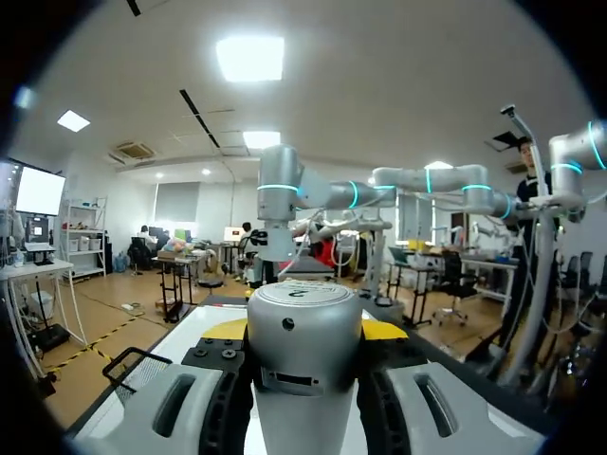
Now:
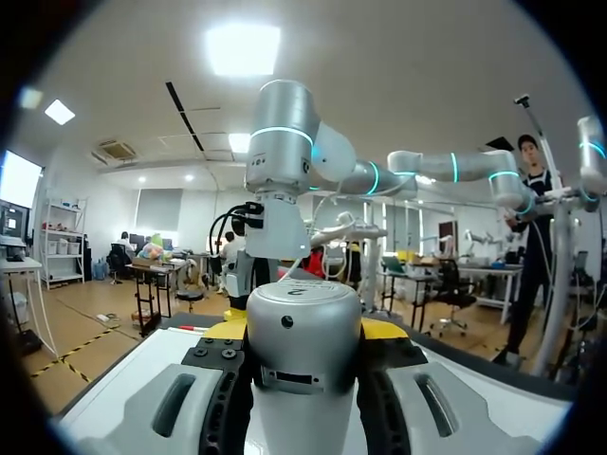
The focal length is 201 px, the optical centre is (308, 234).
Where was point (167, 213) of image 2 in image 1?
[185, 205]
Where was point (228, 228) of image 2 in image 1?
[245, 219]
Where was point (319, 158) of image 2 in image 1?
[303, 196]
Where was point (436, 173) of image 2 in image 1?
[412, 186]
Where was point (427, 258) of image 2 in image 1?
[436, 248]
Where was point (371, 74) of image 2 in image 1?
[374, 75]
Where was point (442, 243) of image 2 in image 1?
[453, 233]
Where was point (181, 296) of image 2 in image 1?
[202, 284]
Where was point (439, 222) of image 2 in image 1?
[451, 212]
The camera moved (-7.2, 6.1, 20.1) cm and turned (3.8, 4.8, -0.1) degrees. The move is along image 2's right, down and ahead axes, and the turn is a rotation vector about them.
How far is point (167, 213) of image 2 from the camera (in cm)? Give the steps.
Match in image 1: (185, 205)
Lens distortion: too large to triangulate
Depth by eye ~ 393.1 cm
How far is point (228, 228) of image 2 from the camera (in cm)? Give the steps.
Match in image 1: (245, 219)
Lens distortion: small
With the camera's turn undone = (245, 219) rotated by (-3.8, -4.8, 0.1) degrees = (226, 232)
Disparity in y = 232 - 228 = 4 px, too small to triangulate
Depth by eye ~ 436.1 cm
